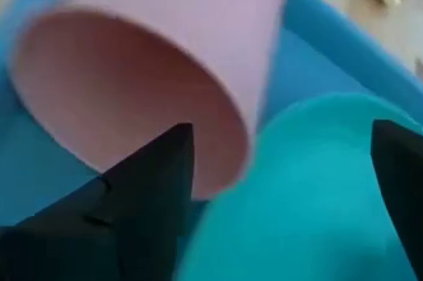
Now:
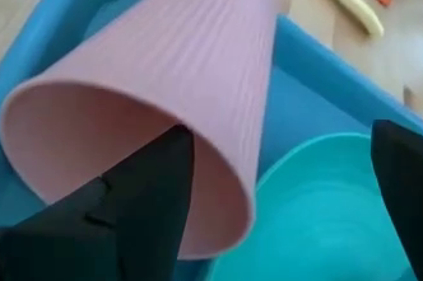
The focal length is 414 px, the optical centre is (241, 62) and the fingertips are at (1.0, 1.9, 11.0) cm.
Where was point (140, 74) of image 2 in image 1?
[157, 10]
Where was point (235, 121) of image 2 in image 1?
[241, 64]
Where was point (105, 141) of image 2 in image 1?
[117, 79]
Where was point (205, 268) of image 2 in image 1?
[203, 209]
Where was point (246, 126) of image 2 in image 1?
[251, 71]
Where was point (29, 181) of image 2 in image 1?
[36, 117]
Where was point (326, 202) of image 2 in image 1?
[327, 160]
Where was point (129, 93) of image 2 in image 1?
[146, 27]
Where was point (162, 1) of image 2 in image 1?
out of view
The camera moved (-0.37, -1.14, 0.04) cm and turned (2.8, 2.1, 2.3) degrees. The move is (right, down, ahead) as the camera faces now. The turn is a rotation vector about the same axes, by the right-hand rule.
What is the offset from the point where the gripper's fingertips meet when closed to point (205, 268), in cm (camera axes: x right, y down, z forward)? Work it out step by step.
Same point in image 1: (203, 209)
Lens distortion: small
Without the rotation = (203, 209) rotated by (-2.8, -2.1, -2.3) degrees = (193, 235)
Disparity in y = 235 - 268 = -33 px
Pixels from centre = 235 - 62 = 173 px
Depth = (focal length · move down - pixels from centre · move ahead) / disparity = (414 · (-1.14) - 173 · 0.04) / (-33) = (-471.96 - 6.92) / (-33) = -478.88 / (-33) = 14.5 cm
Right of the camera = (x - centre x) · depth / focal length = (205 - 241) · 14.5 / 414 = -1.3 cm
Down from the camera = (y - centre y) · depth / focal length = (268 - 62) · 14.5 / 414 = 7.2 cm
Offset = (right, down, depth) - fingertips = (-1.3, 7.2, 14.5) - (1.0, 1.9, 11.0) = (-2.3, 5.3, 3.5) cm
Between the fingers? no
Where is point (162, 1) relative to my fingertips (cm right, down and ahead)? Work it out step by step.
Same point in image 1: out of view, so can't triangulate
Depth by eye ≈ 14.4 cm
Right of the camera = (x - centre x) · depth / focal length = (162 - 241) · 14.4 / 414 = -2.7 cm
Down from the camera = (y - centre y) · depth / focal length = (1 - 62) · 14.4 / 414 = -2.1 cm
Offset = (right, down, depth) - fingertips = (-2.7, -2.1, 14.4) - (1.0, 1.9, 11.0) = (-3.7, -4.0, 3.4) cm
Between the fingers? no
